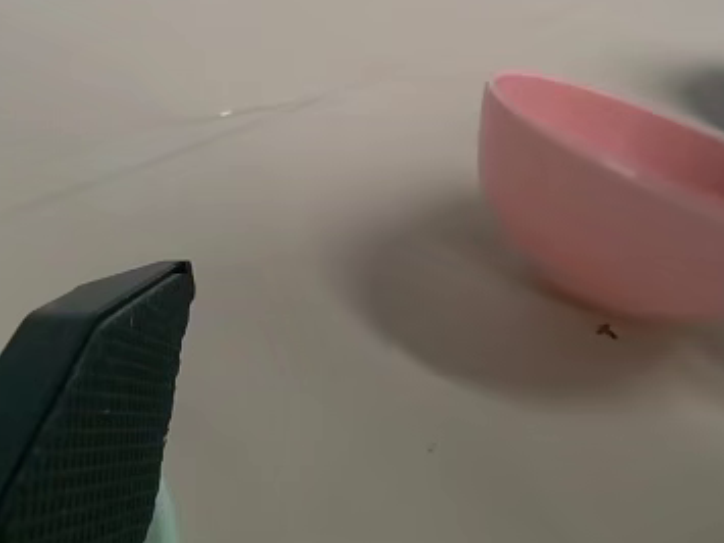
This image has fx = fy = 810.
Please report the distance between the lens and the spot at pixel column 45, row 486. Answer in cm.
It's 6.4 cm away.
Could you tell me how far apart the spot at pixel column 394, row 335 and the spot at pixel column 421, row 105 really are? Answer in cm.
About 19.4 cm, straight-line.
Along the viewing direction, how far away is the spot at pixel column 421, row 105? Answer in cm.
It's about 43.7 cm away.
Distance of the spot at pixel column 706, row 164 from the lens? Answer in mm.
Estimated at 319 mm.
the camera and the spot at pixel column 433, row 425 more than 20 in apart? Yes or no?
no
